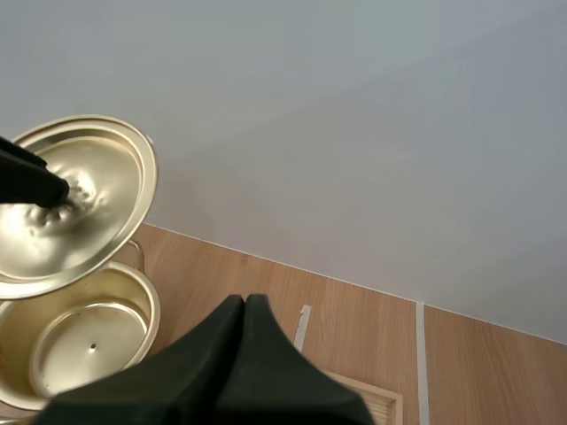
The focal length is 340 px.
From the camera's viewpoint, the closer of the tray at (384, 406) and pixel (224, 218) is the tray at (384, 406).
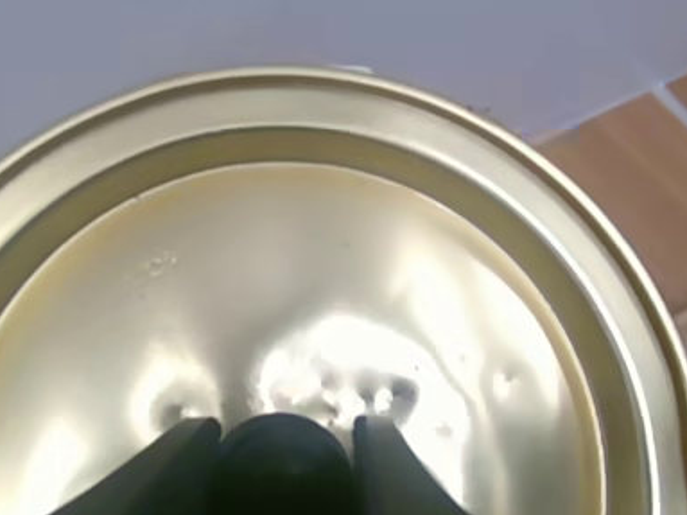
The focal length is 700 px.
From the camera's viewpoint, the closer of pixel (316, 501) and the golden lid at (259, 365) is pixel (316, 501).
